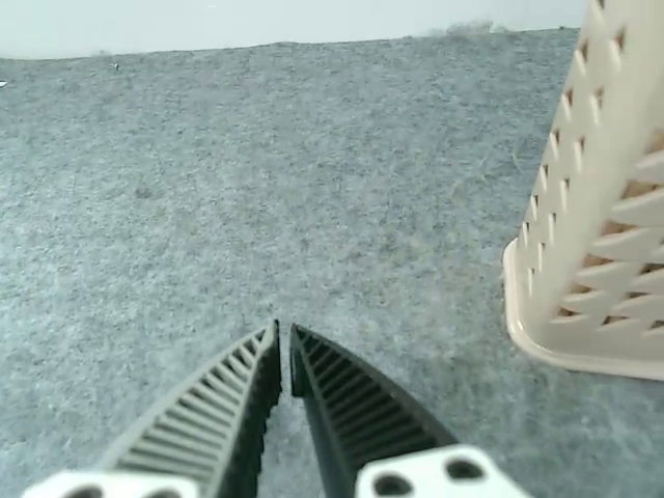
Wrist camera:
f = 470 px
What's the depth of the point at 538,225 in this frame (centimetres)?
18.5 cm

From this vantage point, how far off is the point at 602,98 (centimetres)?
12.7 cm

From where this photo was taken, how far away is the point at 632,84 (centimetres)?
11.3 cm

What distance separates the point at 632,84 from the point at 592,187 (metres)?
0.032 m

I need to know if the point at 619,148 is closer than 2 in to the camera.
No

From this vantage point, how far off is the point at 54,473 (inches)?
7.3 in

